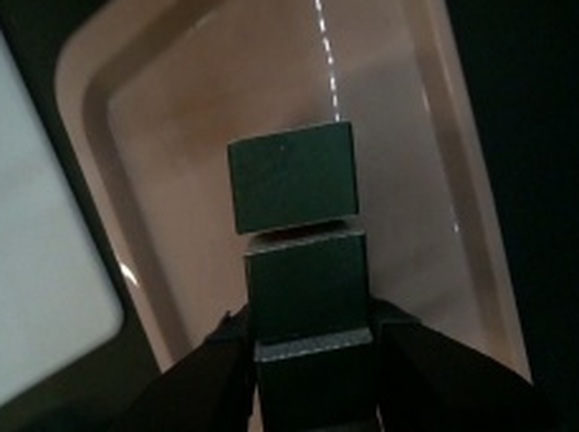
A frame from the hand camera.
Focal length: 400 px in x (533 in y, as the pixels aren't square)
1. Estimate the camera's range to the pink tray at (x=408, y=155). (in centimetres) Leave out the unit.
17.7
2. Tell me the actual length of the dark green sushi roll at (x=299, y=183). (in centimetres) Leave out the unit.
3.1
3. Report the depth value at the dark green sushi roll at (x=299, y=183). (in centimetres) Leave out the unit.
10.1
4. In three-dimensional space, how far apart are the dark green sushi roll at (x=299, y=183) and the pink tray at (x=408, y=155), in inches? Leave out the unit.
3.7
